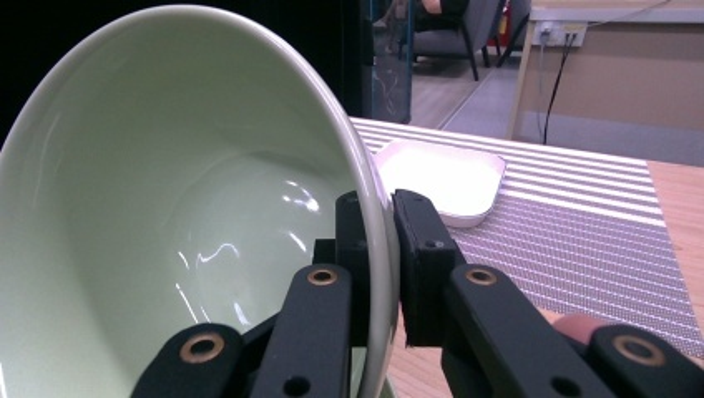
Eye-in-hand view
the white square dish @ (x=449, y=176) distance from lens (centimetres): 42.9
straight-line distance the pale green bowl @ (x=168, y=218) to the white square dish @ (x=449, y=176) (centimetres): 33.0
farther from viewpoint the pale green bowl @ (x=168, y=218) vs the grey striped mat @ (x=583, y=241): grey striped mat
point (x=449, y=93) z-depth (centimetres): 271.3
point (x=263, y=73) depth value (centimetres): 11.6
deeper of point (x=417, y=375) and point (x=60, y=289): point (x=417, y=375)
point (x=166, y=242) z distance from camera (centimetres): 17.1
